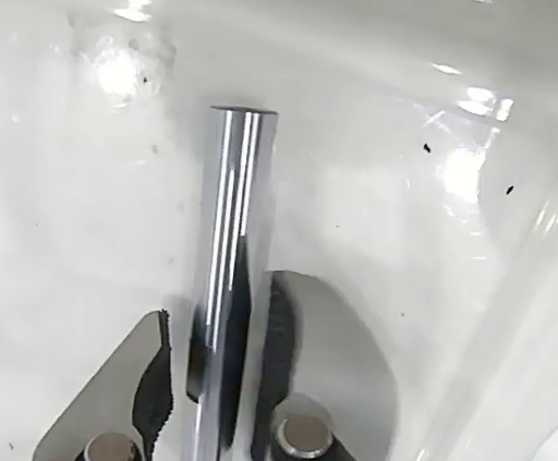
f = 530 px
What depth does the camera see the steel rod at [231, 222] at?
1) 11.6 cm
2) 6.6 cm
1)
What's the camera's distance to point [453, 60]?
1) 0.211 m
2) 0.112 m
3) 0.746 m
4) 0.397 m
2)
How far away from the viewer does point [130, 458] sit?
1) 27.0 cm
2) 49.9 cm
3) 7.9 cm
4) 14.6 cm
3)
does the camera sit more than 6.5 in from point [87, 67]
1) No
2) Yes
1)
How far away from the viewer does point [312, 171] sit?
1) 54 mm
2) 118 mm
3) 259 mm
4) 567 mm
2)
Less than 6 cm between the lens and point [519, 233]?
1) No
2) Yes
1)
